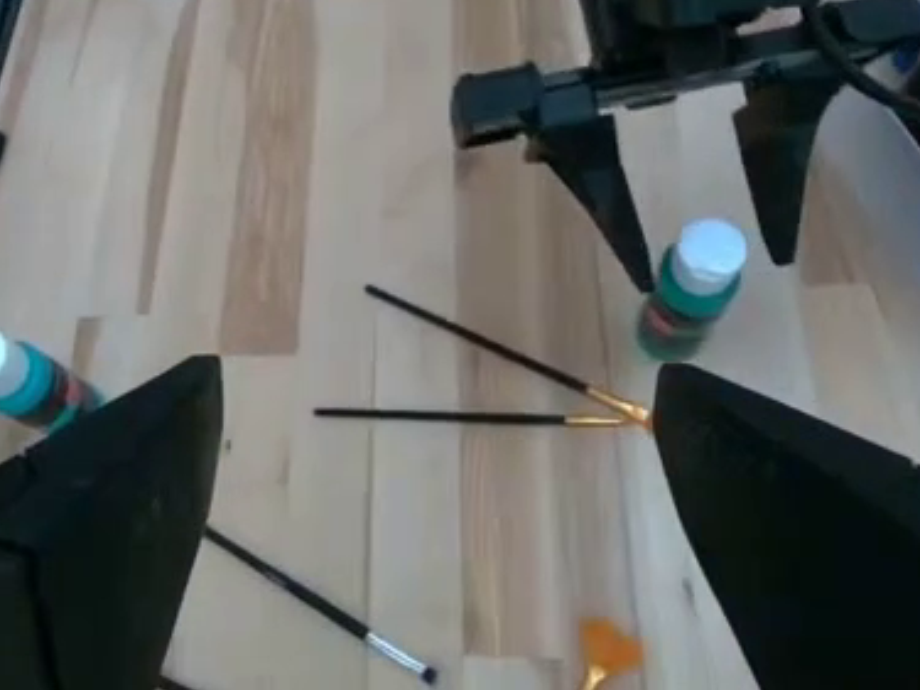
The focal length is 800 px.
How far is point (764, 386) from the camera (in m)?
0.393
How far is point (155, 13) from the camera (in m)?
0.568
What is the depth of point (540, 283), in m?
0.435
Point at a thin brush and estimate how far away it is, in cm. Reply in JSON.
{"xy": [631, 411], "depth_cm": 39.6}
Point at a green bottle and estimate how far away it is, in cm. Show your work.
Location: (702, 261)
Endpoints: (659, 277), (727, 304)
Span in the image = √((727 − 659)² + (304 − 277)²) = 73 px
True span ≈ 3.0 cm
Distance = focal length × true span ÷ span in the image = 800 × 3.0 ÷ 73 = 32.9 cm
